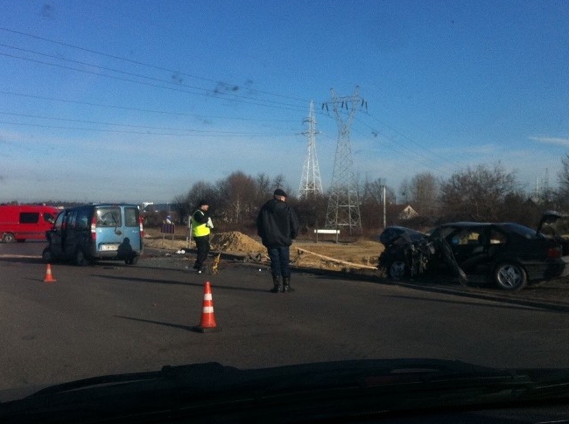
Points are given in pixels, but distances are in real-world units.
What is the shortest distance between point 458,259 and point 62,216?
13.4 meters

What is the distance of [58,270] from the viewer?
19.2 m

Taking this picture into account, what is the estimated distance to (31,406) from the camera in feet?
9.85

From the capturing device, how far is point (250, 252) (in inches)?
1118

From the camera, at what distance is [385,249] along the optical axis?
15890 millimetres

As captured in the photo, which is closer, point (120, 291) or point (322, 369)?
point (322, 369)

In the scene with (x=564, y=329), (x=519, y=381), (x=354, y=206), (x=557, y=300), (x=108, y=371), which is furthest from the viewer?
(x=354, y=206)

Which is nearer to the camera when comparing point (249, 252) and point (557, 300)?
point (557, 300)

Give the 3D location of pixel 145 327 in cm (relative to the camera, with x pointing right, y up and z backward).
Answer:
(-194, -161, -938)

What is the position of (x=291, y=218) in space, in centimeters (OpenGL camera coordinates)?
(14, -12, -1317)

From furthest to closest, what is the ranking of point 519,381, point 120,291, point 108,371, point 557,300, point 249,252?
point 249,252
point 120,291
point 557,300
point 108,371
point 519,381

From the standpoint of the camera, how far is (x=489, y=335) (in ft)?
28.4

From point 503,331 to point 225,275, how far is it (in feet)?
30.3

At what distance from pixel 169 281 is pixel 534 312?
8221 millimetres

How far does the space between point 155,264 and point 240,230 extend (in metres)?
30.5

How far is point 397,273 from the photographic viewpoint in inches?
603

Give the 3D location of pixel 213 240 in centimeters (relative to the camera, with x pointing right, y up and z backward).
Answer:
(-355, -144, -3361)

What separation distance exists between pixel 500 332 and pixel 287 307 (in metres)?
3.64

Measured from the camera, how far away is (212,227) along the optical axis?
17778 mm

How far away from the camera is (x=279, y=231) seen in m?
12.9

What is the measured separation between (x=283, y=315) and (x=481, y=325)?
2.93 meters

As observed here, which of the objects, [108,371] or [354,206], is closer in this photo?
[108,371]

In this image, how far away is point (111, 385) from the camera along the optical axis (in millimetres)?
3508
